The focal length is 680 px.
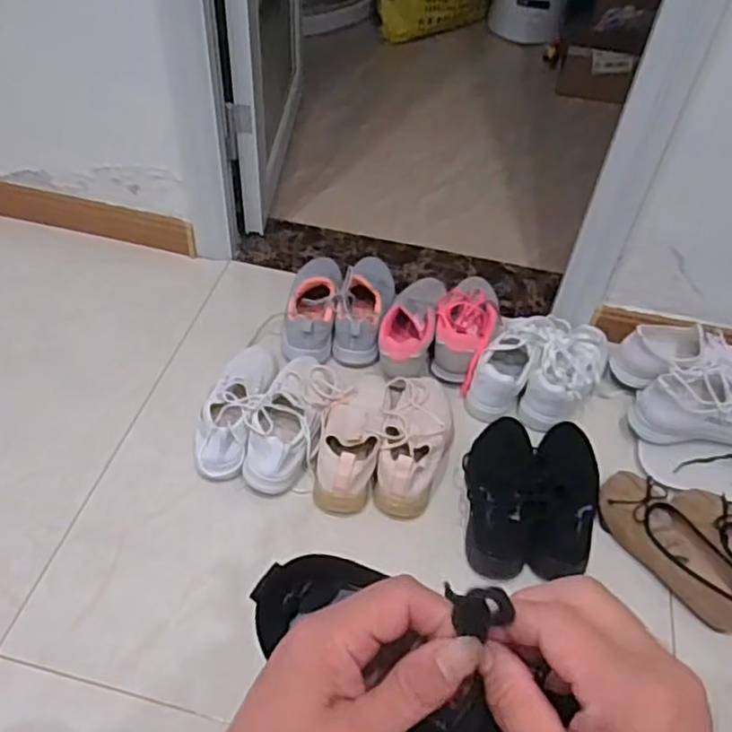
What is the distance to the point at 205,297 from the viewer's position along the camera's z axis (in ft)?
4.045

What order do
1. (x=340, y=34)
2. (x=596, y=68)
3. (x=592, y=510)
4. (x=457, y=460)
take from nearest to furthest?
1. (x=592, y=510)
2. (x=457, y=460)
3. (x=596, y=68)
4. (x=340, y=34)

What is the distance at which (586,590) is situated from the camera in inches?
10.76

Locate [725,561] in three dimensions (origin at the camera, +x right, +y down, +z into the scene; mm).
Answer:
(463, 251, 875)

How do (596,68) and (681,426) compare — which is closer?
(681,426)

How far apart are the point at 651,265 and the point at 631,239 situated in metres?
0.066

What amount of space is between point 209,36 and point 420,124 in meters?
0.844

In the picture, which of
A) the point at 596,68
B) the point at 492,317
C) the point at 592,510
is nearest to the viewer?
the point at 592,510

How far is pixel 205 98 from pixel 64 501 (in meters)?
0.642

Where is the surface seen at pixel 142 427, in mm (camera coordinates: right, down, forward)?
(-343, 94, 1042)

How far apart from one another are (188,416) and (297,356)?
19.8 centimetres

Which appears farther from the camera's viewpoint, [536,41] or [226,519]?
[536,41]

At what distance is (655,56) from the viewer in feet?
2.903

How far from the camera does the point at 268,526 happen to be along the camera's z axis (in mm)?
937

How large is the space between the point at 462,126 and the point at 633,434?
1023 millimetres

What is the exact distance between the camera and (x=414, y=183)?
61.17 inches

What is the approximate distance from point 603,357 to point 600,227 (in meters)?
0.216

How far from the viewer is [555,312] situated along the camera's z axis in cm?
118.7

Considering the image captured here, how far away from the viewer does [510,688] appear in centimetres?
26.0

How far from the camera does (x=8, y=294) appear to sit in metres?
1.190

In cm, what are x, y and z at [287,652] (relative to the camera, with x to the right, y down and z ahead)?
(-3.0, 11.1, 26.2)

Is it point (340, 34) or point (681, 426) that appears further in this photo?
point (340, 34)

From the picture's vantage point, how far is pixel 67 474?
98.1 cm
